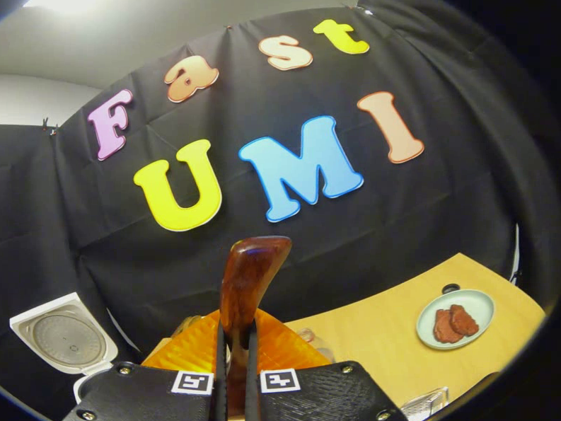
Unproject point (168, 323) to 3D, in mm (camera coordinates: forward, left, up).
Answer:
(841, 489, -600)

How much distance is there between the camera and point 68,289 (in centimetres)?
70.5

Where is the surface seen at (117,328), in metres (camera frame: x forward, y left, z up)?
(0.857, 0.848, -0.756)

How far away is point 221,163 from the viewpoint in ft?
2.61

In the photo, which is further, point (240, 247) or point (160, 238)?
point (160, 238)

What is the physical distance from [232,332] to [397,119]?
3.087ft

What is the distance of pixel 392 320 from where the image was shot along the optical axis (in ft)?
1.64

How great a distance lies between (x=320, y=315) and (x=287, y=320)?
0.672 ft

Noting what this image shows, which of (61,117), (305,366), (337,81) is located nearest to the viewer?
(305,366)

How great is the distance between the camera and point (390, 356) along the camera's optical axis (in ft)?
1.22

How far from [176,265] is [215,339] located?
2.750ft

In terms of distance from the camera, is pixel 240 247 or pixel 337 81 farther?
pixel 337 81

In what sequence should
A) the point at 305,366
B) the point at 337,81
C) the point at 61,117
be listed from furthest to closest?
the point at 61,117 → the point at 337,81 → the point at 305,366

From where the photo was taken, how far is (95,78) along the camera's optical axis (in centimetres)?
184.9

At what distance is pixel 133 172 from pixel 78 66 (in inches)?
105.52

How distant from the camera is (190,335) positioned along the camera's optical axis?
0.313 ft

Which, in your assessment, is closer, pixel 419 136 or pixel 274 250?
pixel 274 250

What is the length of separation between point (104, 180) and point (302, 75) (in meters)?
1.02

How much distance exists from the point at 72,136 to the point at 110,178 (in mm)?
533

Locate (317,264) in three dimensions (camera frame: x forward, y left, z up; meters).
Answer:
(0.799, -0.140, -0.216)

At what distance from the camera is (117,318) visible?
0.86 m

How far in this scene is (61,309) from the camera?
33.3 centimetres

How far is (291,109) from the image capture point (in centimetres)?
77.7
